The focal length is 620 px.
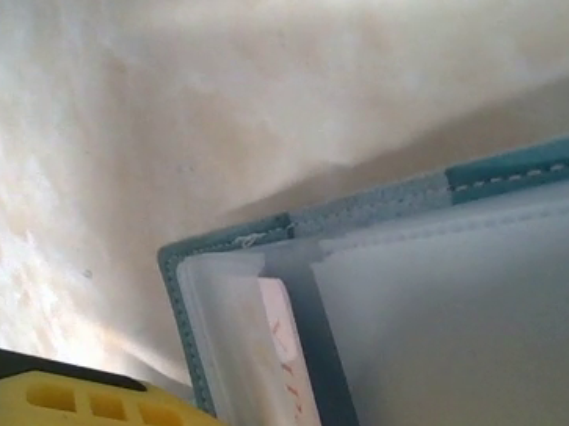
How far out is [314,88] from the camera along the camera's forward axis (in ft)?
0.370

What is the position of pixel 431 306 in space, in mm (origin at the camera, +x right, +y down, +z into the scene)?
(21, 13, 87)

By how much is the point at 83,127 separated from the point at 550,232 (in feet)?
0.474

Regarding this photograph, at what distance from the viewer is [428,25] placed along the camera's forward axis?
0.305ft

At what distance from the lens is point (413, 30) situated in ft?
0.312

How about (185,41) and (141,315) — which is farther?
(141,315)

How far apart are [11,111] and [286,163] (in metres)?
0.135

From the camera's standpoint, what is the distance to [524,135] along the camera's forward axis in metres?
0.085

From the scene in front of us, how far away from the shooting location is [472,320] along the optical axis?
0.081 metres

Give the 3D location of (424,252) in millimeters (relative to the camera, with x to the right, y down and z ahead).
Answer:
(20, 6, 87)

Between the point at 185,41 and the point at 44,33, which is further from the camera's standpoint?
the point at 44,33

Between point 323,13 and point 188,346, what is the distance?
8.9cm

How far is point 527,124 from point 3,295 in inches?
9.91

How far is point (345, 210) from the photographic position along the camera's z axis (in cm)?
10.9

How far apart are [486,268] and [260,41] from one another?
0.066 metres

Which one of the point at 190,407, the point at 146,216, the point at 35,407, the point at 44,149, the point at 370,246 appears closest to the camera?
the point at 370,246

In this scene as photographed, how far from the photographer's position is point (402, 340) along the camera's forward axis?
0.092 meters

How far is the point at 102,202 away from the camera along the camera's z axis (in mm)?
184

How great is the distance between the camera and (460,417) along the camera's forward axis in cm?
8.4

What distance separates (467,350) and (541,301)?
0.014 metres

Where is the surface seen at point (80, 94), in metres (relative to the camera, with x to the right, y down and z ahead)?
(-0.056, -0.033, 0.179)

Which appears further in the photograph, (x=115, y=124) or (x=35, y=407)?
(x=115, y=124)

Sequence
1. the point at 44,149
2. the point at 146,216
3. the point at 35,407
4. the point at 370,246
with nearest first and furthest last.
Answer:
the point at 370,246 → the point at 35,407 → the point at 146,216 → the point at 44,149
